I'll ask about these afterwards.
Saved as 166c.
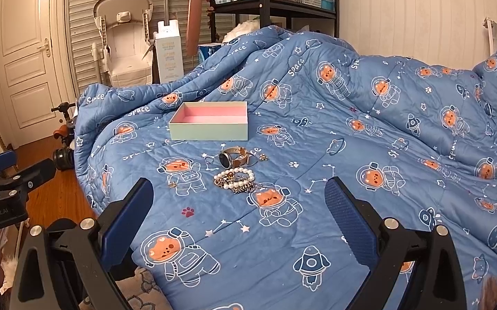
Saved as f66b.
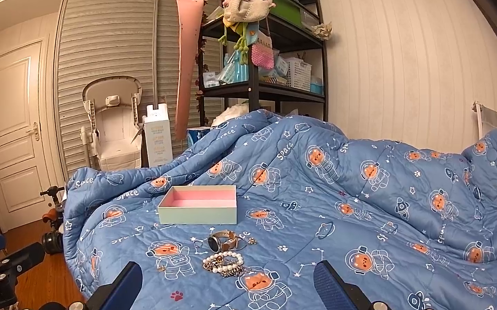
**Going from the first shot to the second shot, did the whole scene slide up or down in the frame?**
Down

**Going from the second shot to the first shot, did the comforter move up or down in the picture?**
Up

